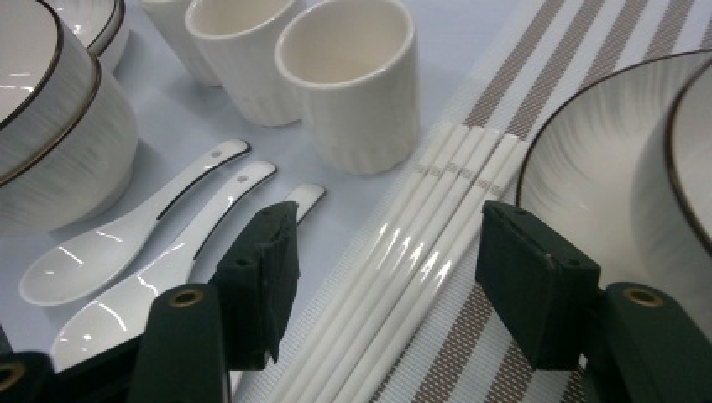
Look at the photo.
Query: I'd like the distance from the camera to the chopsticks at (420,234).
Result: roughly 173 mm
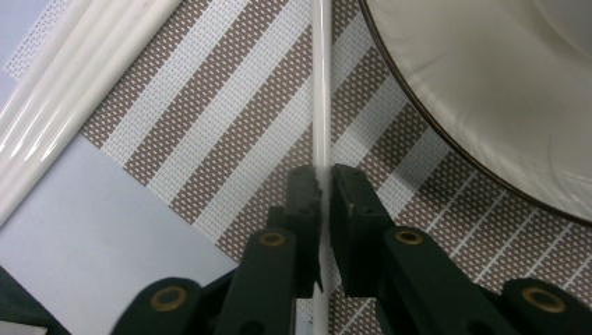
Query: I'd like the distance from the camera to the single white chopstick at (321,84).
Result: roughly 107 mm
